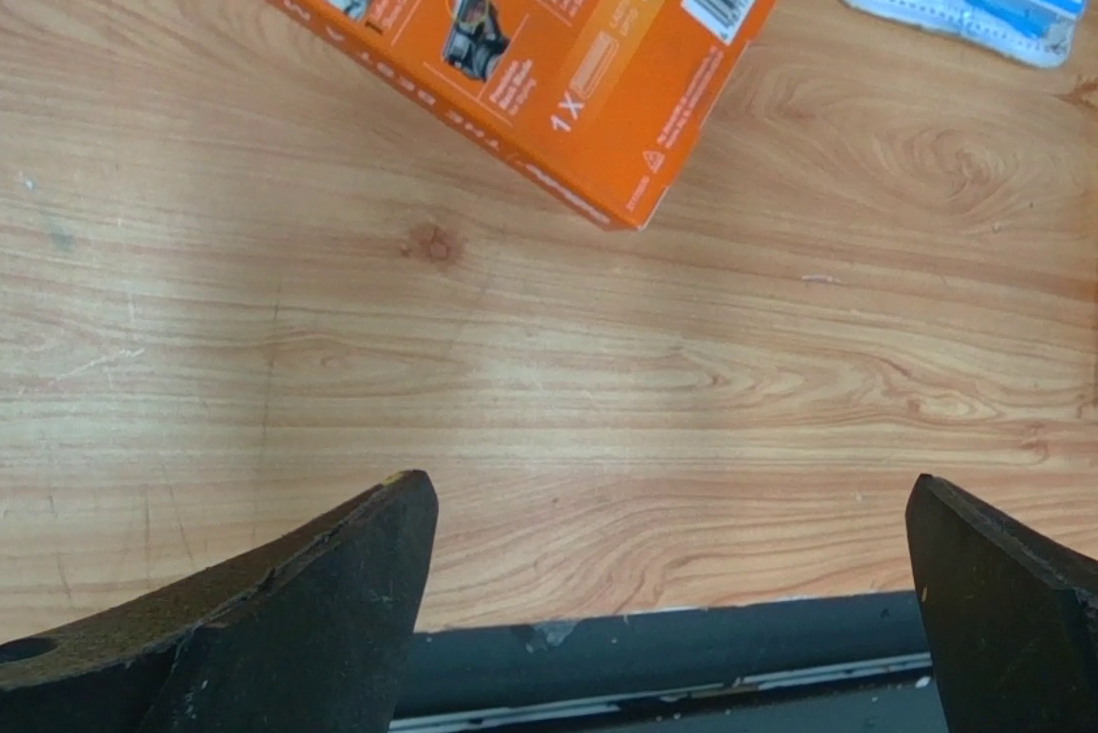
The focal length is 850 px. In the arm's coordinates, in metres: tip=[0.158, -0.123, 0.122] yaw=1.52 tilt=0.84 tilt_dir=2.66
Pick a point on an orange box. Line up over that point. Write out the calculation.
Orange box: at (555, 21)
Where the gripper would land: (506, 399)
Gap right in the image: about 0.008 m
Gap up in the image: about 0.104 m
Image right, in the arm's axes = (cos(yaw), sin(yaw)) = (cos(1.52), sin(1.52)) = (0.051, 0.999)
Image up, in the arm's axes = (-sin(yaw), cos(yaw)) = (-0.999, 0.051)
Move = gap right * image right + gap up * image up = 0.008 * (0.051, 0.999) + 0.104 * (-0.999, 0.051) = (-0.103, 0.013) m
Target = tip + move = (0.158, -0.123) + (-0.103, 0.013) = (0.055, -0.110) m
Length of the move = sqrt((-0.103)^2 + 0.013^2) = 0.104 m
Lined up to begin with (within 0.02 m)? 0.104 >= 0.02, so no
